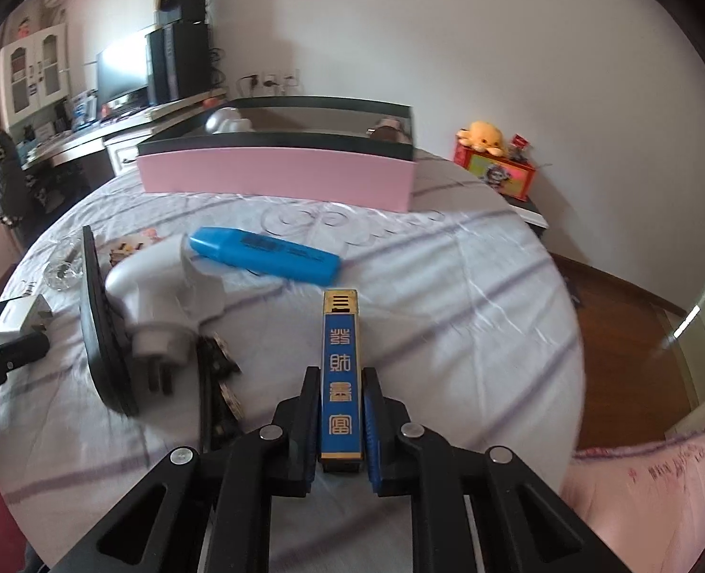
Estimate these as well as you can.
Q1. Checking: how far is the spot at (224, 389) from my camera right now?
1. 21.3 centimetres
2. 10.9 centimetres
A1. 2.

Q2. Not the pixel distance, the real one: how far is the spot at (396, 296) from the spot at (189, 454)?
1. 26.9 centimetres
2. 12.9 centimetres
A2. 2.

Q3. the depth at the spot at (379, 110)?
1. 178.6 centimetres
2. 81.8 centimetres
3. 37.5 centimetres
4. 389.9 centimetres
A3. 3.

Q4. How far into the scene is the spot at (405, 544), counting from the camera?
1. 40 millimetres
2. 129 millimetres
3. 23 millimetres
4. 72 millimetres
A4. 4.

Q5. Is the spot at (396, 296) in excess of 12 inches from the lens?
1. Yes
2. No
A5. 2.

